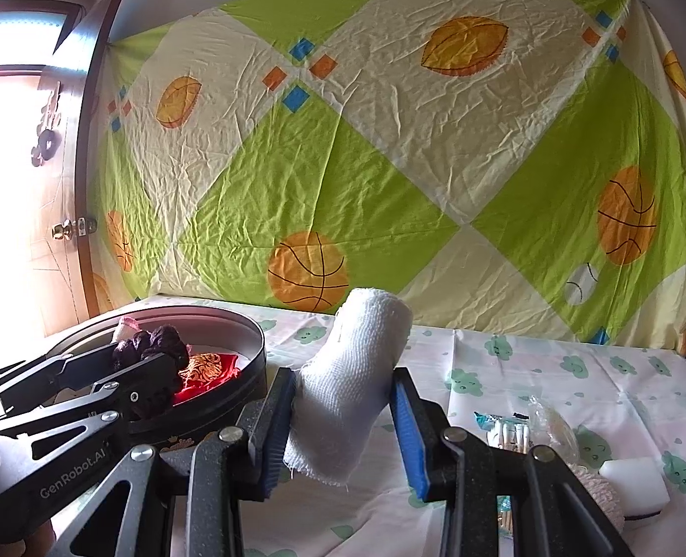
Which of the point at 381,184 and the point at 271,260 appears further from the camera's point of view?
the point at 271,260

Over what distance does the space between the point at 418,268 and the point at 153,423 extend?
40.1cm

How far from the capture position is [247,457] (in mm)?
66

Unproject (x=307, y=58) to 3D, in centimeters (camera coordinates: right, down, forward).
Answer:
(-5.7, -36.8, 40.9)

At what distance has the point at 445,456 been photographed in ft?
0.215

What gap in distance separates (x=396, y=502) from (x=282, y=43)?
63.7 centimetres

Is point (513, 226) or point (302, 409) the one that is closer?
point (302, 409)

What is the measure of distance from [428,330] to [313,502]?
0.339 m

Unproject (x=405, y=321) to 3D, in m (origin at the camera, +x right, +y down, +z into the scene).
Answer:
(0.024, 0.017, 0.116)

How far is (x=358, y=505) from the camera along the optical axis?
164mm

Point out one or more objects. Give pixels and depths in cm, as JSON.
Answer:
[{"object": "white roll", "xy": [352, 382], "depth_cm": 9.9}]

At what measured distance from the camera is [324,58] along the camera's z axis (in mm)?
402

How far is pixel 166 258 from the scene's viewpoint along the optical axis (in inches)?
23.77

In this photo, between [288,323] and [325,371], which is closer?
[325,371]

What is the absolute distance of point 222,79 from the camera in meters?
0.461

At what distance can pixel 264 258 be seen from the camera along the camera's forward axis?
52.0cm

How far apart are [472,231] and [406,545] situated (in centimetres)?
39.7

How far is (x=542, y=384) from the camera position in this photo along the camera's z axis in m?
0.291
